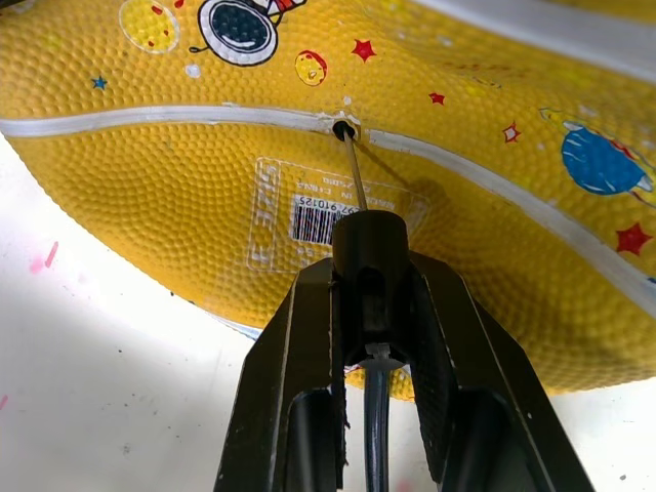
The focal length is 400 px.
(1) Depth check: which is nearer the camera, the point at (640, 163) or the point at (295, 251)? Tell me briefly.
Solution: Looks like the point at (640, 163).
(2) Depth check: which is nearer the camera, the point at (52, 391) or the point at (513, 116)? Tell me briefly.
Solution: Looks like the point at (513, 116).
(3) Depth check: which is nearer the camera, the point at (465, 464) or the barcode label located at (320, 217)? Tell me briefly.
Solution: Looks like the point at (465, 464).
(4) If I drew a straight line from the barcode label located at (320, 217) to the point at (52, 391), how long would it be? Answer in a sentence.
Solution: That's roughly 192 mm.
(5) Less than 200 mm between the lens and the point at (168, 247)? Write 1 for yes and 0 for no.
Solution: 1
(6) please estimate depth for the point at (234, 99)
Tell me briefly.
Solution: Around 108 mm.
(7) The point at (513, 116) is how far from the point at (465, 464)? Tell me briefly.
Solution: Just about 70 mm.
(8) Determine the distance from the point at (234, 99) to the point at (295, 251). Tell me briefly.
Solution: Somewhere around 44 mm.
